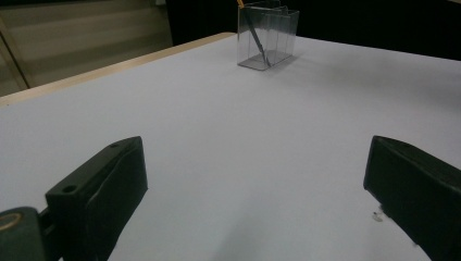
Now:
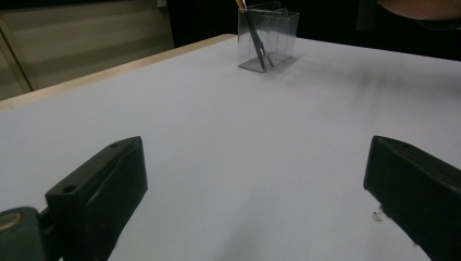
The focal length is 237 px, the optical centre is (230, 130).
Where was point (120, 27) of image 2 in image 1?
[118, 25]
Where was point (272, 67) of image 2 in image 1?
[271, 66]
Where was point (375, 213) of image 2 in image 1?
[375, 213]
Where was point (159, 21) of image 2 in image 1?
[157, 18]
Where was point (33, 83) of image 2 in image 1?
[29, 80]
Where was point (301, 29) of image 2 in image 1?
[301, 28]
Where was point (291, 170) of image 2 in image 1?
[291, 169]
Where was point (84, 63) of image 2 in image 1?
[82, 61]
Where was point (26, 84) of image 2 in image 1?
[23, 81]
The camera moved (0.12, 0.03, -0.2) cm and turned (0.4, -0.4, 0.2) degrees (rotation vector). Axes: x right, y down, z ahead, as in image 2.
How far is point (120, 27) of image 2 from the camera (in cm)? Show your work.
Match in image 1: (118, 25)
Lens distortion: small
With the camera's turn undone = (118, 25) rotated by (-0.4, 0.4, -0.2) degrees = (120, 28)
Shift in y = 28 − 27 = 1 px, too small to triangulate
Estimated depth ≈ 148.8 cm
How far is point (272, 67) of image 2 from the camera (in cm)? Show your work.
Match in image 1: (271, 66)
Lens distortion: small
With the camera's turn undone = (271, 66) rotated by (-0.4, 0.4, -0.2) degrees = (272, 68)
Shift in y = 68 − 67 = 1 px, too small to triangulate
Estimated depth ≈ 44.1 cm
